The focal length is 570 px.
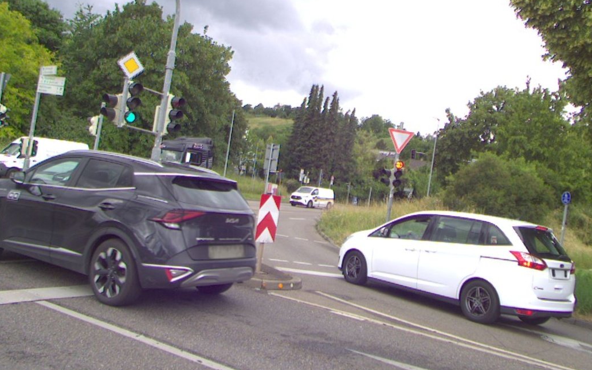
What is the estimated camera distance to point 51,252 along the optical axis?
6.68 metres

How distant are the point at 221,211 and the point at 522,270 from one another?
15.9 feet

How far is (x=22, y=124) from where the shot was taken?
49.6 metres

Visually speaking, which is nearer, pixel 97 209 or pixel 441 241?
pixel 97 209

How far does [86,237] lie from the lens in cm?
642

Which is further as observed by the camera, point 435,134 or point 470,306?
point 435,134

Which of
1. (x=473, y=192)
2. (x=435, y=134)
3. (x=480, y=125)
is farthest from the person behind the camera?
(x=435, y=134)

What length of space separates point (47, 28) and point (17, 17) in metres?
12.9

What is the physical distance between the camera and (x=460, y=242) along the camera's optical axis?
30.0 ft

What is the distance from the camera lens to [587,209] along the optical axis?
2882cm

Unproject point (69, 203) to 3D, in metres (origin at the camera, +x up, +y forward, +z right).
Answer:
(-0.20, 6.76, -2.70)

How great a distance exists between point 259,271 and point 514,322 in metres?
5.08

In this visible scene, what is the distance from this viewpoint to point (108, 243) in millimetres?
6259

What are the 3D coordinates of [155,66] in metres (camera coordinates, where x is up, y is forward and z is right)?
(11.30, 55.98, -13.90)

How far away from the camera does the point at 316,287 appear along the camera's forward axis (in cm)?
939

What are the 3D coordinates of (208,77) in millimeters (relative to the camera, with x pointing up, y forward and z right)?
(11096, 60611, -9324)

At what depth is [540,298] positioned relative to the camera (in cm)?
830

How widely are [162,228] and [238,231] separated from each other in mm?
799

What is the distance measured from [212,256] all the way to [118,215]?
3.95 ft

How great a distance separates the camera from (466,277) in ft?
29.1

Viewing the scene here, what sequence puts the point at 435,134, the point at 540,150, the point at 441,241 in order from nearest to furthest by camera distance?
1. the point at 441,241
2. the point at 540,150
3. the point at 435,134

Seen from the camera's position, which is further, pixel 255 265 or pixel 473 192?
pixel 473 192

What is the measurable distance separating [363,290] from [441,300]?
1.43 m
